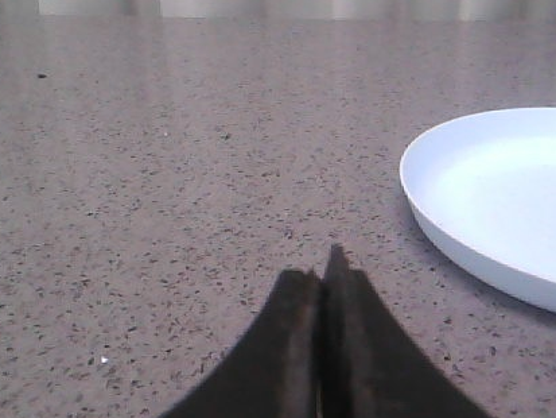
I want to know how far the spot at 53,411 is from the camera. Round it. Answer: 8 inches
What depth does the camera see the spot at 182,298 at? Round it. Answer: 10 inches
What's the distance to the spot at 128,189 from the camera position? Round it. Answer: 13 inches
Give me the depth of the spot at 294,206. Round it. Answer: 13 inches
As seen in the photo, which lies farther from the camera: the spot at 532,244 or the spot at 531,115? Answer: the spot at 531,115
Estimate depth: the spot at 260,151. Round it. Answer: 15 inches
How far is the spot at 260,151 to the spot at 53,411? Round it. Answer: 8 inches
